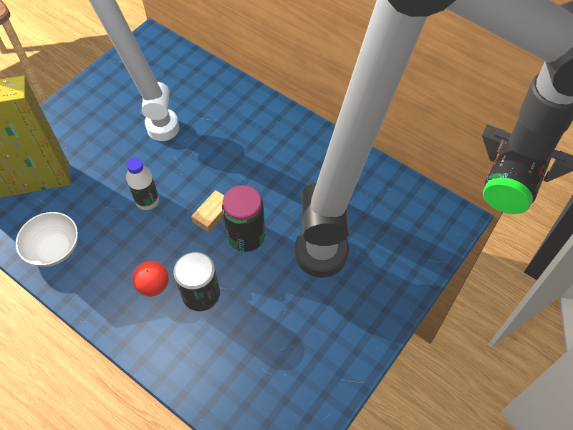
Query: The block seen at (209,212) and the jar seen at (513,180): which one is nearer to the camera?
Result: the jar
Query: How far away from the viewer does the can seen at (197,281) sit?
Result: roughly 113 cm
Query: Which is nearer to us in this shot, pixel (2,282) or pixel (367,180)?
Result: pixel (367,180)
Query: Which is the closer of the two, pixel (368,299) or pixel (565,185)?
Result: pixel (368,299)
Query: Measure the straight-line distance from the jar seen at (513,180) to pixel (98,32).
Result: roughly 217 cm
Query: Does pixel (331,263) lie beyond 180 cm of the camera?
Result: no
